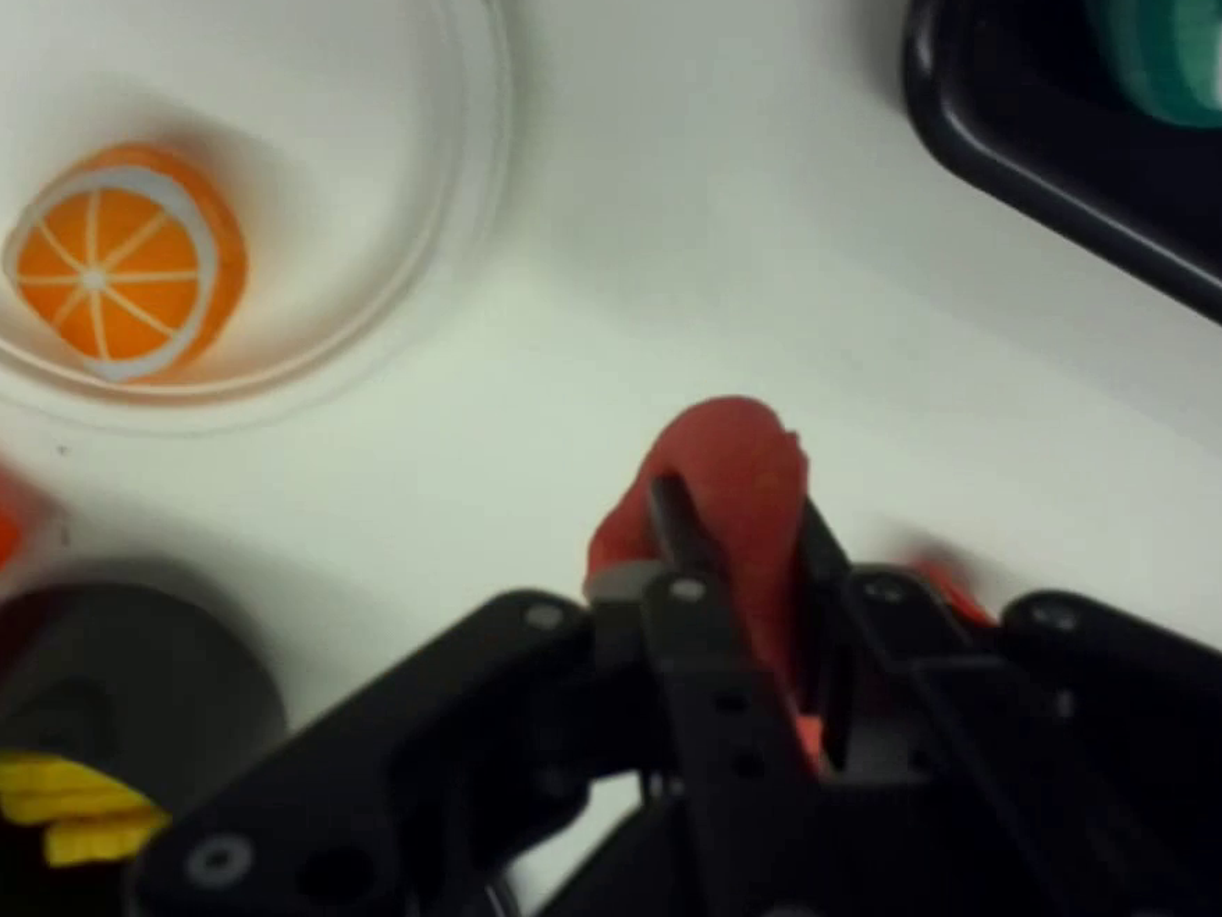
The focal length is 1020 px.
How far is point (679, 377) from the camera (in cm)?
29.9
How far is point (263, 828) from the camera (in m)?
0.088
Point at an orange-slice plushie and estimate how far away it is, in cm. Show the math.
Pixel: (123, 253)
Opposite edges: (59, 179), (210, 343)
Span in pixels = √((210 − 59)² + (343 − 179)²) = 223 px
Actual span ≈ 5.0 cm
Distance = focal length × actual span / span in pixels = 1020 × 5.0 / 223 = 22.9 cm
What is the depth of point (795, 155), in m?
0.276
